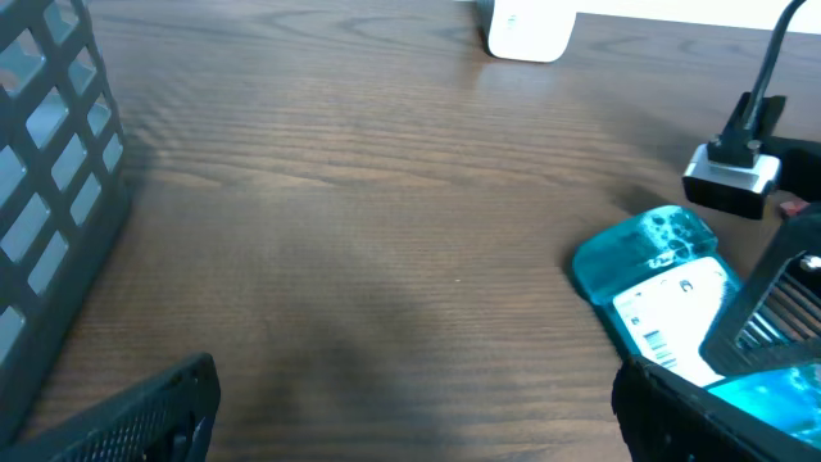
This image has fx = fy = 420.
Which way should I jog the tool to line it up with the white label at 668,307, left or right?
Right.

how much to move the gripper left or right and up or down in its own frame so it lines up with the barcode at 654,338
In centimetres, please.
13.0 centimetres to the right and 7.6 centimetres down.

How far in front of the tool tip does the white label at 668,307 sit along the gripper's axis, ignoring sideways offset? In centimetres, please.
About 11.3 centimetres.

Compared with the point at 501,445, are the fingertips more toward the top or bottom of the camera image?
Top.

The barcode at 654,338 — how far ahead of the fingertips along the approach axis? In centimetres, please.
About 10.3 centimetres.

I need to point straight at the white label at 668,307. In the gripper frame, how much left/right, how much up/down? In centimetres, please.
14.0 centimetres to the right and 6.4 centimetres down.

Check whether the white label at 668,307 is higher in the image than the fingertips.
Yes.

